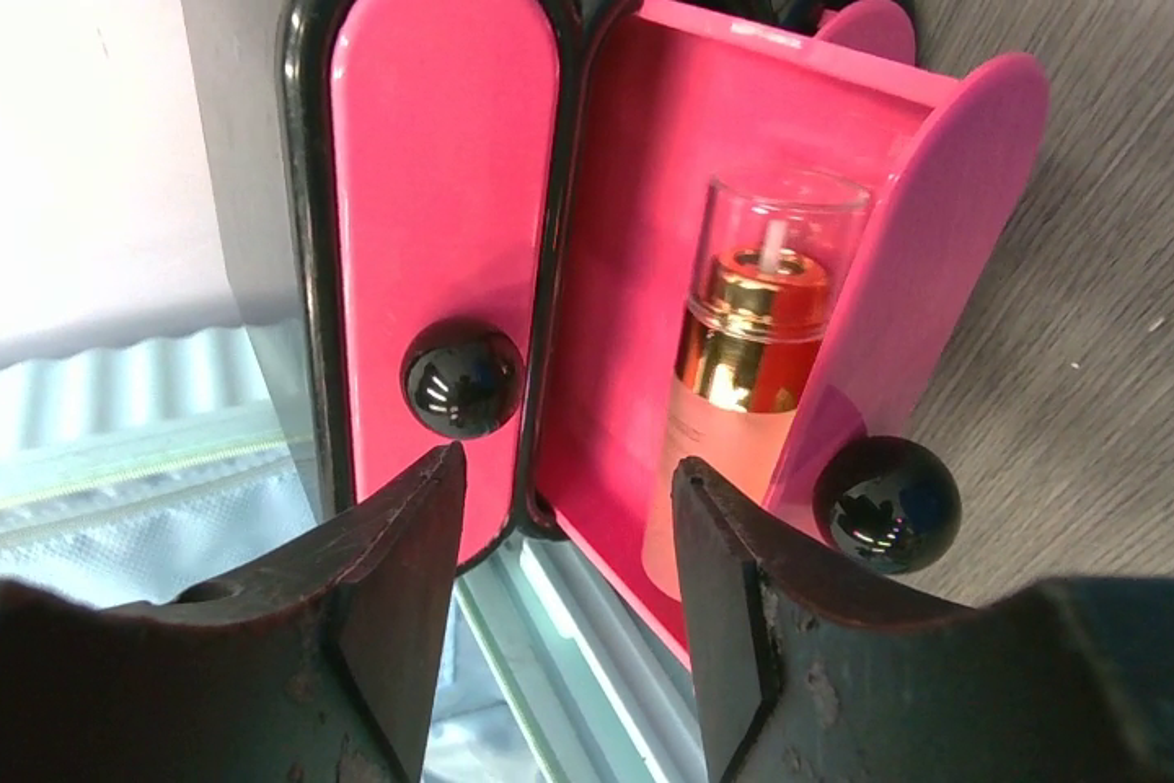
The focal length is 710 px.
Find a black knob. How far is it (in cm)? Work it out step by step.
Pixel: (884, 498)
Opposite edges: (838, 453), (940, 556)
Size in pixels = √((940 − 838)² + (556 − 453)²) = 145 px
True size ≈ 2.9 cm
Depth = focal length × true size ÷ size in pixels = 710 × 2.9 ÷ 145 = 14.2 cm
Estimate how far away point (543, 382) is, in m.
0.208
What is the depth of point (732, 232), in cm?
14.0
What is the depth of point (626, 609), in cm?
29.9
